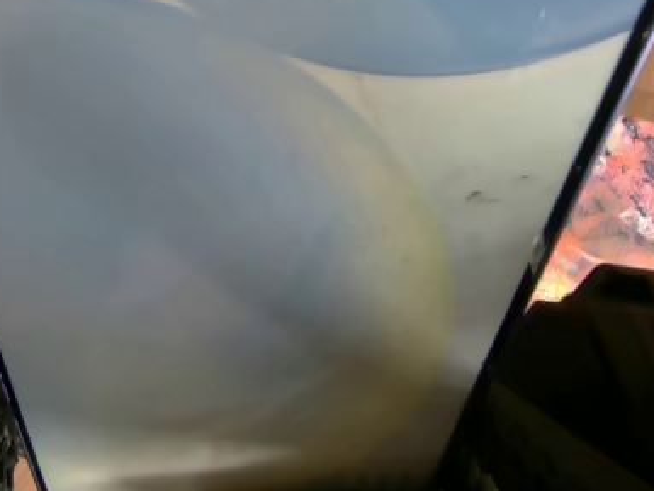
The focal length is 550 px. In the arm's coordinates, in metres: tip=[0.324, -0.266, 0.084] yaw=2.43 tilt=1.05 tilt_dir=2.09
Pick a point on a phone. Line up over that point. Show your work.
Phone: pixel (247, 201)
Going straight down, the gripper lands at: (242, 396)
Offset right in the picture ≈ 0.001 m
Offset up in the picture ≈ 0.045 m
Picture right, in the arm's axes = (cos(yaw), sin(yaw)) = (cos(2.43), sin(2.43)) = (-0.757, 0.653)
Picture up, in the arm's axes = (-sin(yaw), cos(yaw)) = (-0.653, -0.757)
Move = offset right × picture right + offset up × picture up = 0.001 × (-0.757, 0.653) + 0.045 × (-0.653, -0.757) = (-0.030, -0.033) m
New position = tip + move = (0.324, -0.266) + (-0.030, -0.033) = (0.294, -0.299) m
Distance to move = √((-0.030)² + (-0.033)²) = 0.045 m
Lined up before the move (within 0.02 m)? 0.045 ≥ 0.02, so no
